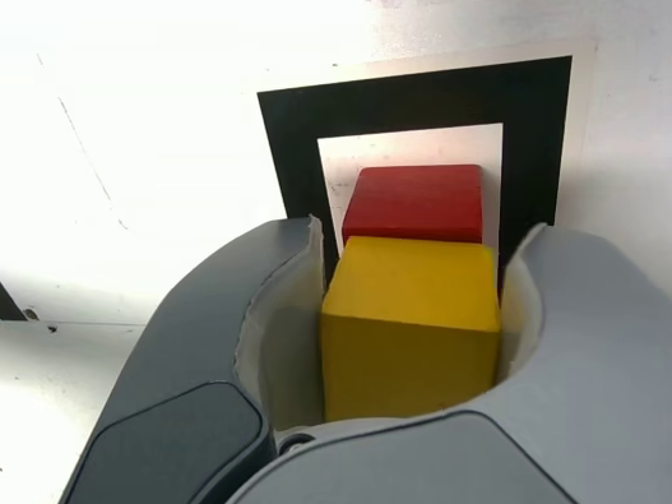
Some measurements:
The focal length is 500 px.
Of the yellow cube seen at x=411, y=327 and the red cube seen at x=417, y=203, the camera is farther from the red cube.
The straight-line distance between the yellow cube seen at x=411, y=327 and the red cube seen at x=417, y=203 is 5.2 cm.
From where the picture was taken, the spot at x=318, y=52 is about 15.9 cm away.
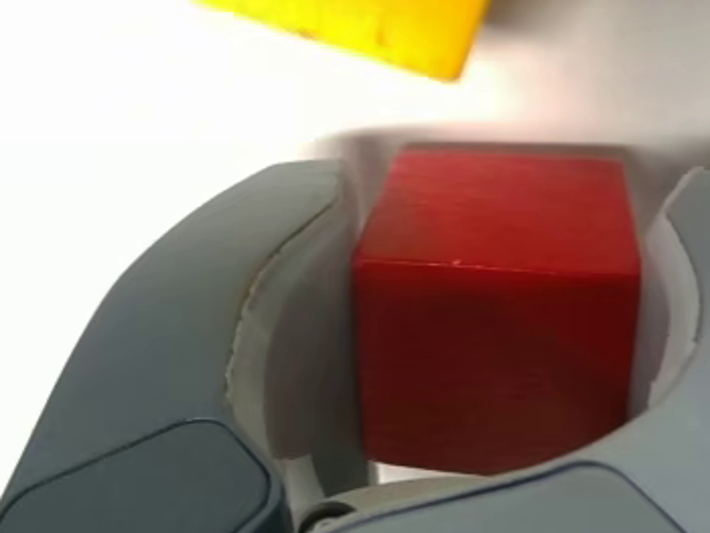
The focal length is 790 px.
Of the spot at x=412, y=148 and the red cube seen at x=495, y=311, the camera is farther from the spot at x=412, y=148.
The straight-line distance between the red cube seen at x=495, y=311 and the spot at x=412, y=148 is 4.9 cm.
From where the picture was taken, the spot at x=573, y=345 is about 11.1 cm away.
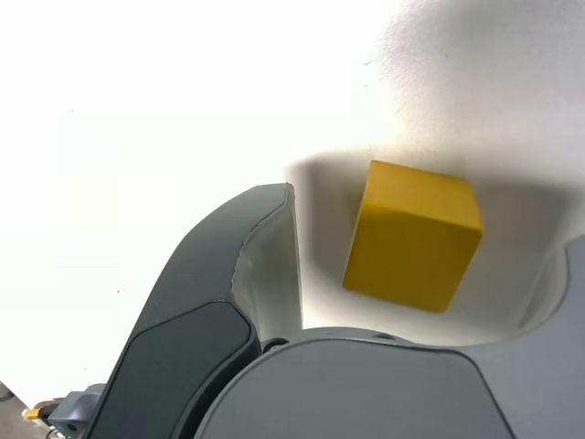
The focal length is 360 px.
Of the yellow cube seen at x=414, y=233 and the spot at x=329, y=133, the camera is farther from the spot at x=329, y=133.
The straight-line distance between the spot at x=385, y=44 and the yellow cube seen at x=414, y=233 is 7.0 cm.
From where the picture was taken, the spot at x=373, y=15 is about 12.6 cm away.
